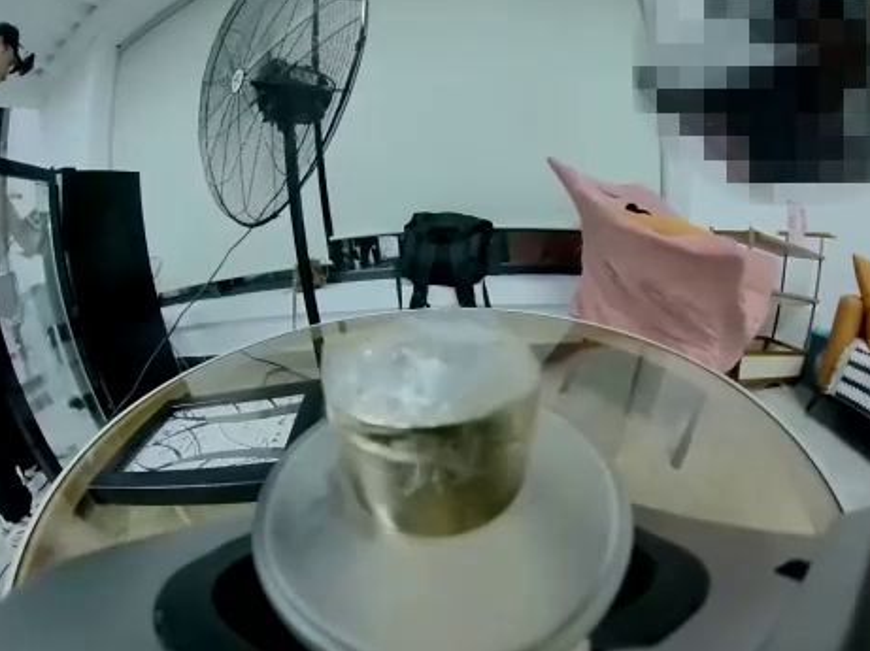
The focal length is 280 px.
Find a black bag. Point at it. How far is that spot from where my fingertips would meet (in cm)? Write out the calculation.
Where the fingertips would meet: pixel (465, 485), depth ≈ 11.0 cm
Black bag: pixel (444, 248), depth ≈ 113.5 cm
Ahead = object depth - fingertip depth = 113.5 - 11.0 = 102.5 cm
Right of the fingertips ≈ -1.3 cm
Down from the fingertips ≈ -49.5 cm
Straight-line distance = √(ahead² + right² + down²) = √(102.5² + (-1.3)² + (-49.5)²) = 113.8 cm
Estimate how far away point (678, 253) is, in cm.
55.0
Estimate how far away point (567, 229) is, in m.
1.285
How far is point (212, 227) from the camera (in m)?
1.284
